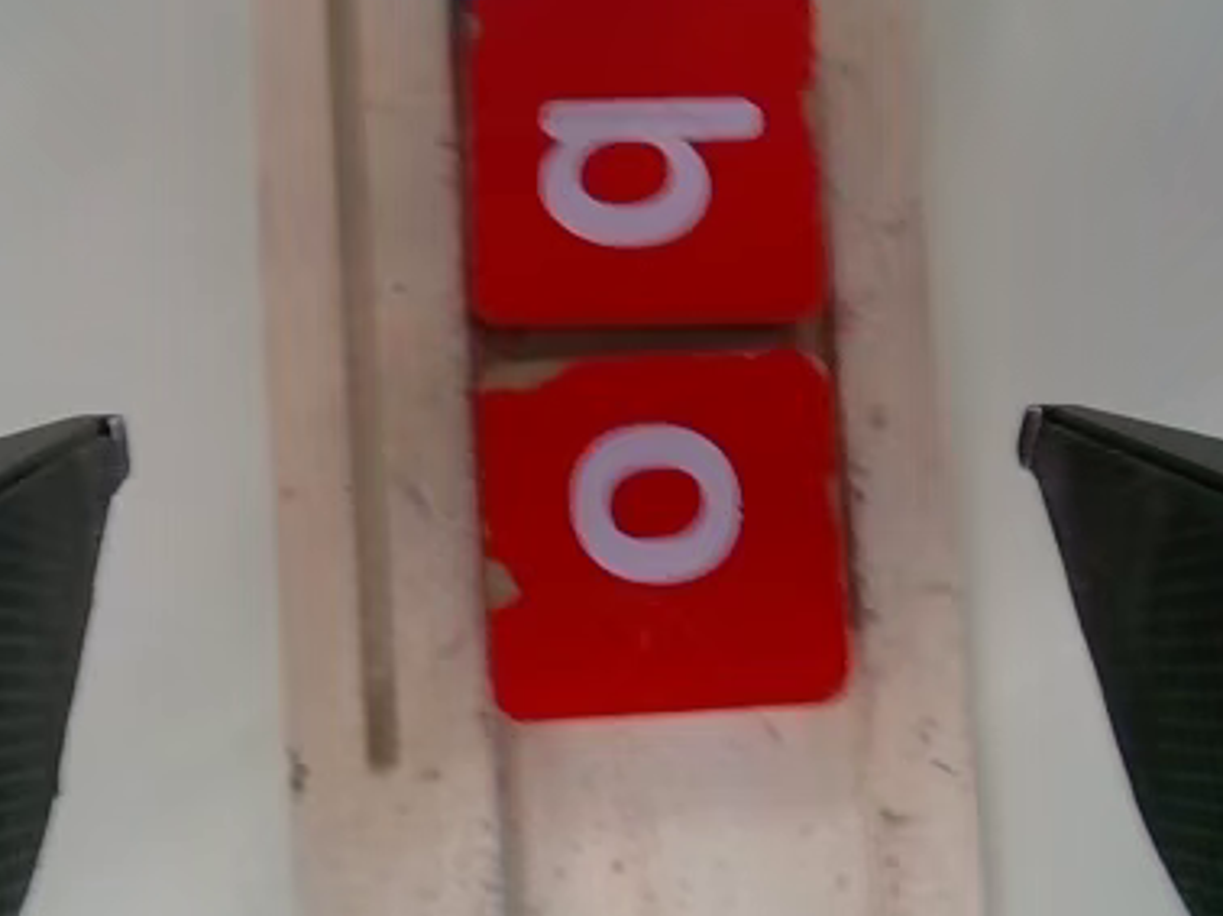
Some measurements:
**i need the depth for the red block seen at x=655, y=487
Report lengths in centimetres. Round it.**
11 cm

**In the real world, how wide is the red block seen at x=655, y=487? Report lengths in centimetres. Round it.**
3 cm

